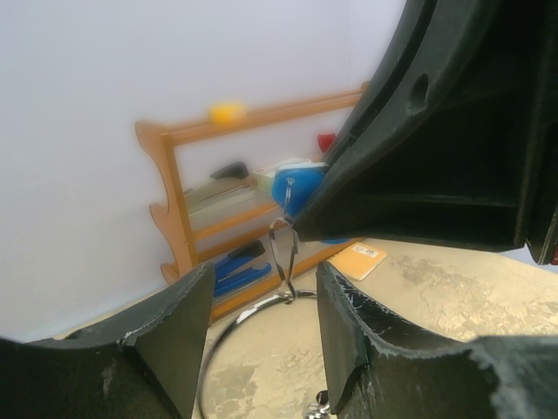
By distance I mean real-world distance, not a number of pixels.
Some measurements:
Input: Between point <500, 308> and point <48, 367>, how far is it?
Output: The straight-line distance between point <48, 367> and point <500, 308> is 58.9 centimeters.
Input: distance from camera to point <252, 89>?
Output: Judging by eye, point <252, 89> is 67.8 centimeters from the camera.
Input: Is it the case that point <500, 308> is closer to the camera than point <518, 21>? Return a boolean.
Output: false
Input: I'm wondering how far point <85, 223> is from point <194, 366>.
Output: Taking depth into account, point <194, 366> and point <85, 223> are 53.7 centimeters apart.
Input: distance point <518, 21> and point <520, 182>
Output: As the crow flies, point <518, 21> to point <520, 182> is 4.0 centimeters.
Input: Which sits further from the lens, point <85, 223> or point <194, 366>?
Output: Of the two, point <194, 366> and point <85, 223>, the farther is point <85, 223>.
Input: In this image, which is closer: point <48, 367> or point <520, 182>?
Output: In the depth comparison of point <48, 367> and point <520, 182>, the closer one is point <48, 367>.
